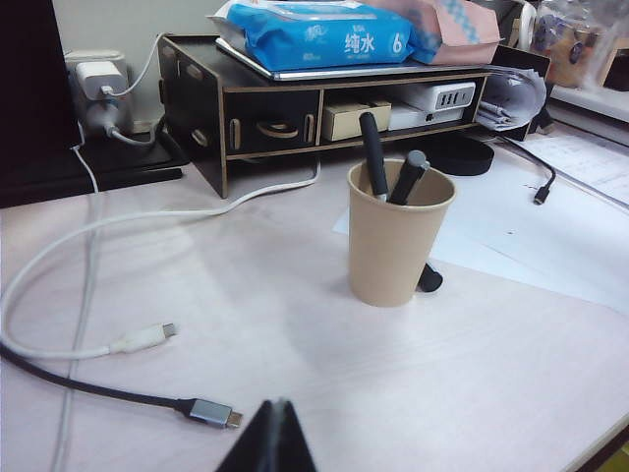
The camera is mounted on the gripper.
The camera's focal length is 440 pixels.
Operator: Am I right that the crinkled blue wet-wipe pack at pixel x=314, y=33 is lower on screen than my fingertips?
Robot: no
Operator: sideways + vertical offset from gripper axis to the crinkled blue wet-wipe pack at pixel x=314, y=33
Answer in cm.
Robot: left 0.2 cm, then up 4.2 cm
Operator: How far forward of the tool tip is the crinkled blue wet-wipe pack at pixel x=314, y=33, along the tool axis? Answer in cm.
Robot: 39.6 cm
